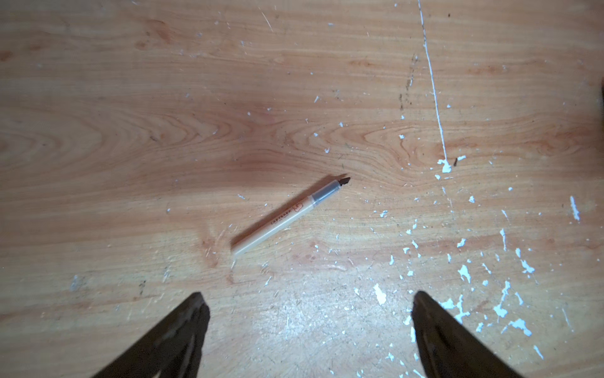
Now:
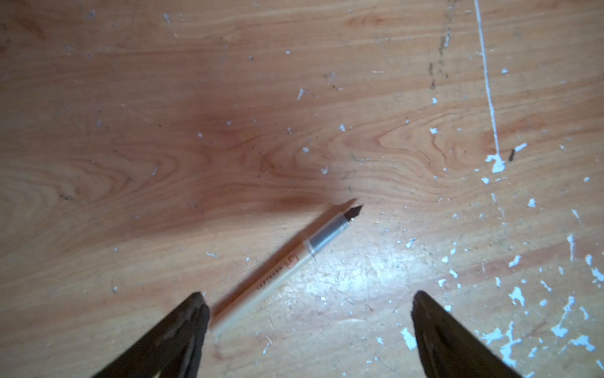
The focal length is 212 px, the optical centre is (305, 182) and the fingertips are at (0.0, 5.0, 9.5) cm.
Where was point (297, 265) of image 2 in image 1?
[302, 211]
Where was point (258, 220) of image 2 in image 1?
[277, 177]
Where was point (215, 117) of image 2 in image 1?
[260, 104]
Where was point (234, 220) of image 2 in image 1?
[261, 174]
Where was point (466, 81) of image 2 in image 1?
[423, 108]
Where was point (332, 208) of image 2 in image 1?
[329, 177]
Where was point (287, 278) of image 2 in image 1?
[293, 222]
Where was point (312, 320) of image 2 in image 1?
[306, 263]
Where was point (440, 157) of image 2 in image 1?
[405, 155]
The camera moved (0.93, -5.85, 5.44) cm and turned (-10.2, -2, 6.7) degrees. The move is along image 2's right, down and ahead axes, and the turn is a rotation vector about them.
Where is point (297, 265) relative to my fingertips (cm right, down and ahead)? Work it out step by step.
In image 1: (302, 211)
Lens distortion: small
With the camera's turn undone = (302, 211) rotated by (10.2, 2, -6.7) degrees = (311, 173)
Shift in y = 173 − 265 = -92 px
Pixels from centre = 173 − 182 = -9 px
Depth = (focal length × move down − pixels from centre × move ahead) ÷ shift = (212 × (-5.85) − (-9) × 5.44) ÷ (-92) = (-1240.2 − (-48.96)) ÷ (-92) = -1191.24 ÷ (-92) = 12.9 cm
Right of the camera ≈ -0.5 cm
Down from the camera ≈ 4.7 cm
Offset = (right, down, depth) − fingertips = (-0.5, 4.7, 12.9) − (0.0, 5.0, 9.5) = (-0.5, -0.3, 3.4) cm
Is that point where the fingertips would close? no
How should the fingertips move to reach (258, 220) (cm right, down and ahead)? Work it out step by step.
In image 1: (277, 177)
Lens distortion: small
With the camera's turn undone = (277, 177) rotated by (10.2, 2, -6.7) degrees = (281, 142)
Shift in y = 142 − 220 = -78 px
Pixels from centre = 142 − 182 = -40 px
Depth = (focal length × move down − pixels from centre × move ahead) ÷ shift = (212 × (-5.85) − (-40) × 5.44) ÷ (-78) = (-1240.2 − (-217.6)) ÷ (-78) = -1022.6 ÷ (-78) = 13.1 cm
Right of the camera = (x − centre x) × depth ÷ focal length = (258 − 305) × 13.1 ÷ 212 = -2.9 cm
Down from the camera = (y − centre y) × depth ÷ focal length = (220 − 182) × 13.1 ÷ 212 = 2.3 cm
Offset = (right, down, depth) − fingertips = (-2.9, 2.3, 13.1) − (0.0, 5.0, 9.5) = (-2.9, -2.7, 3.6) cm
Is that point where the fingertips would close? no
